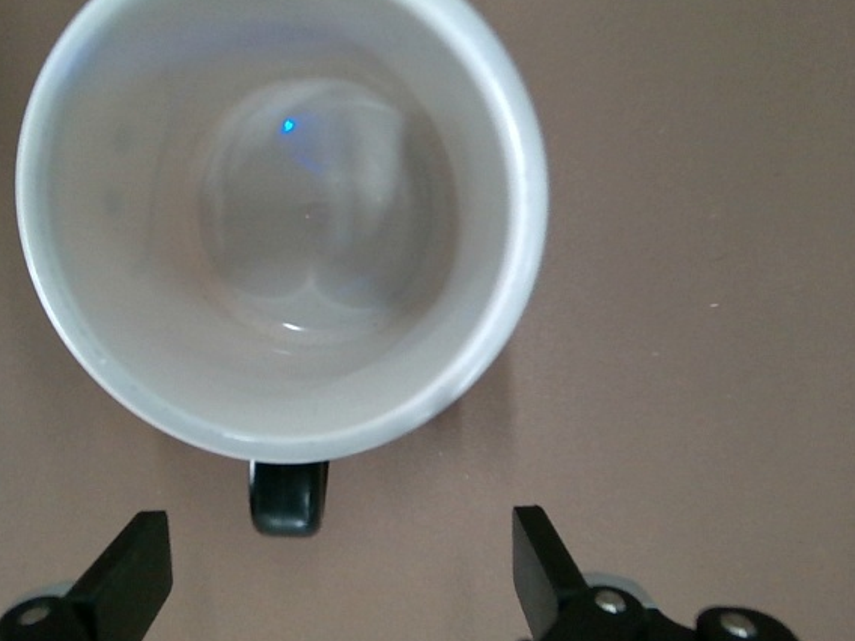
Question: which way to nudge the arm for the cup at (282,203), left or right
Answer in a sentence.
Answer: Relative to my fingers, the cup at (282,203) is on my left.

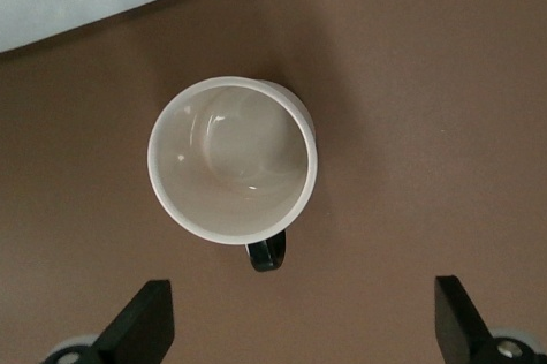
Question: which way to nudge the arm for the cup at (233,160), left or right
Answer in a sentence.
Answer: Relative to my fingers, the cup at (233,160) is on my left.

